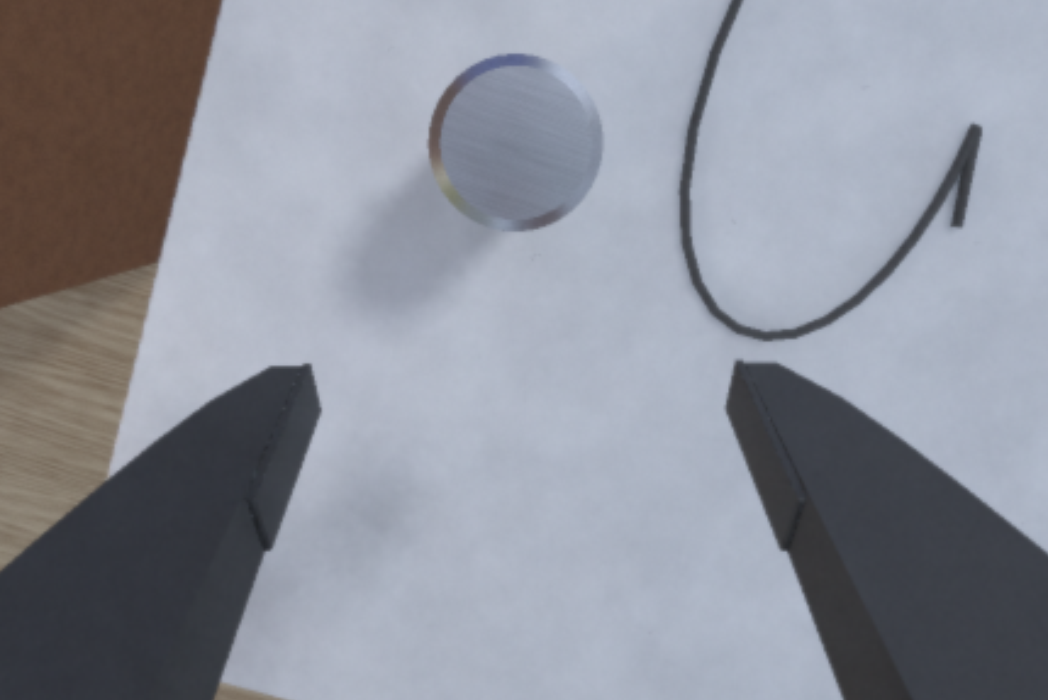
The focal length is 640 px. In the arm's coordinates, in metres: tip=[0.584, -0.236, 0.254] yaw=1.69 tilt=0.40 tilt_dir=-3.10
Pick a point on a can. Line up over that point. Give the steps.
Can: at (515, 142)
Going straight down, the gripper lands at: (505, 237)
Offset right in the image: about 0.002 m
Offset up in the image: about 0.044 m
Image right, in the arm's axes = (cos(yaw), sin(yaw)) = (cos(1.69), sin(1.69)) = (-0.119, 0.993)
Image up, in the arm's axes = (-sin(yaw), cos(yaw)) = (-0.993, -0.119)
Move = offset right * image right + offset up * image up = 0.002 * (-0.119, 0.993) + 0.044 * (-0.993, -0.119) = (-0.044, -0.003) m
Target = tip + move = (0.584, -0.236) + (-0.044, -0.003) = (0.540, -0.239) m
Length of the move = sqrt((-0.044)^2 + (-0.003)^2) = 0.044 m
Lined up before the move (within 0.02 m)? 0.044 >= 0.02, so no
